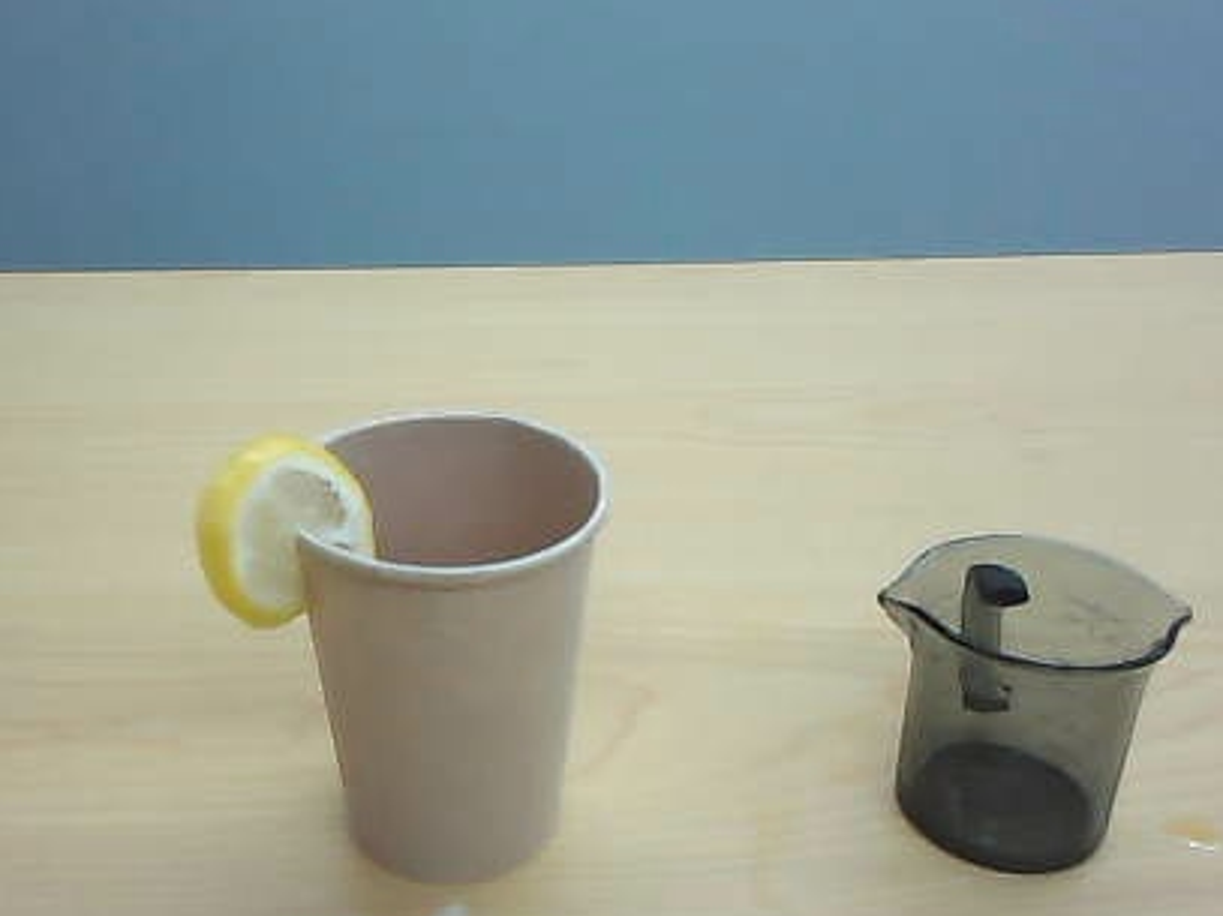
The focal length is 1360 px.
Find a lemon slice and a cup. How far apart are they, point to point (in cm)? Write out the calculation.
Lemon slice: pixel (277, 491), depth ≈ 28.5 cm
Cup: pixel (452, 626), depth ≈ 27.8 cm
Offset across the image ≈ 4.6 cm
Depth offset = 28.5 - 27.8 = 0.7 cm
Distance = √(offset across the image² + depth offset²) = √(4.6² + 0.7²) = 4.7 cm
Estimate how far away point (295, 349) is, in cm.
61.8
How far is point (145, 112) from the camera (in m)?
0.676
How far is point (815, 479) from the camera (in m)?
0.502
